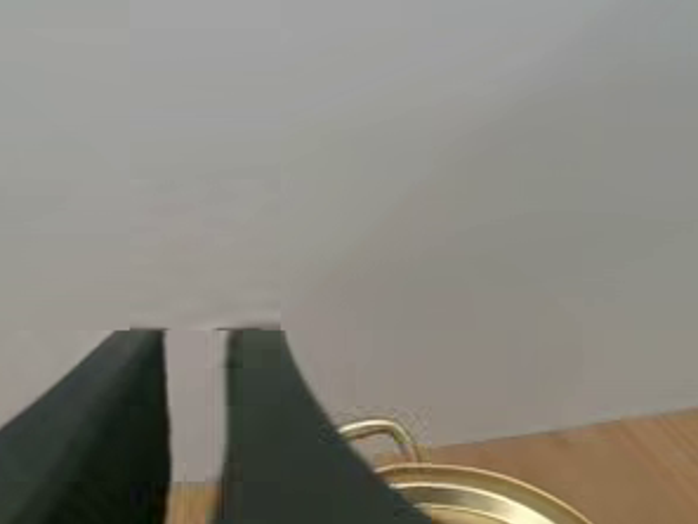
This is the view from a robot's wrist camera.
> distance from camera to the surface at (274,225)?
20.4 in
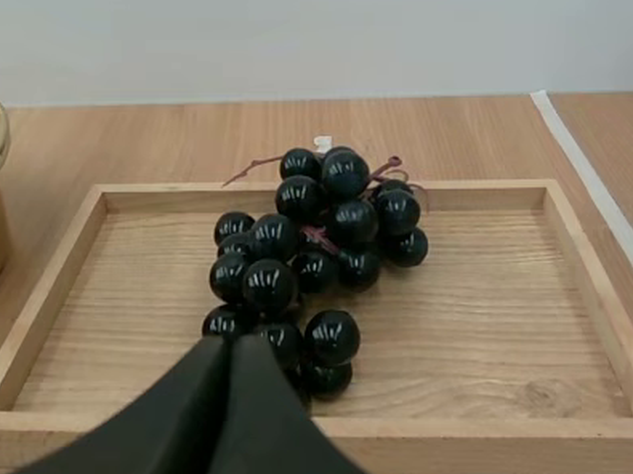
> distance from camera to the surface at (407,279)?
11.9 in
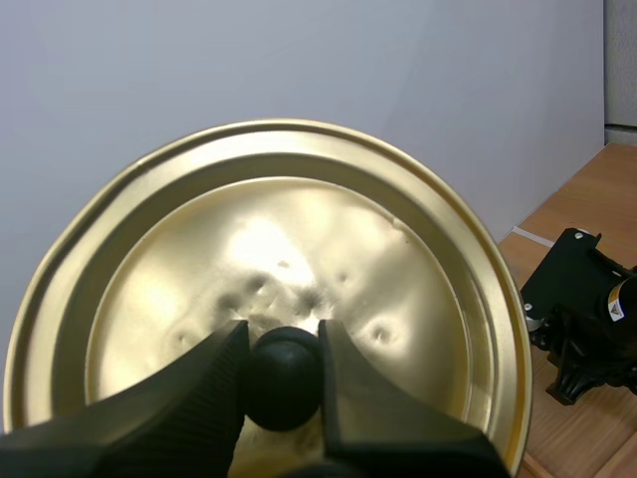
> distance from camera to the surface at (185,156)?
5.7 in
